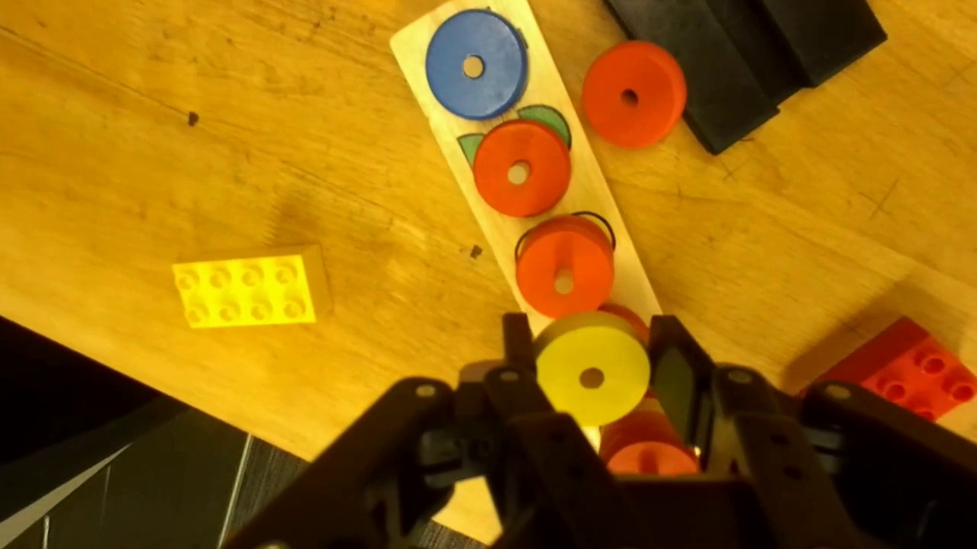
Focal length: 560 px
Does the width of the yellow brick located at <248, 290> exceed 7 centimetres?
no

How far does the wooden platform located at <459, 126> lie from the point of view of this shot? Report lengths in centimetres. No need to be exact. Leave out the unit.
22

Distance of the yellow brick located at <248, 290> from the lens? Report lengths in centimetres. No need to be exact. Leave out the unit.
25

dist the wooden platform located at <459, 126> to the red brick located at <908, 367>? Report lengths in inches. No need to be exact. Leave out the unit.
8

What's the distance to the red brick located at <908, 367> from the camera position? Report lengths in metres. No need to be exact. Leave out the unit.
0.21

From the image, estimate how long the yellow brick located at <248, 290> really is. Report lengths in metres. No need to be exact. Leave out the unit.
0.07

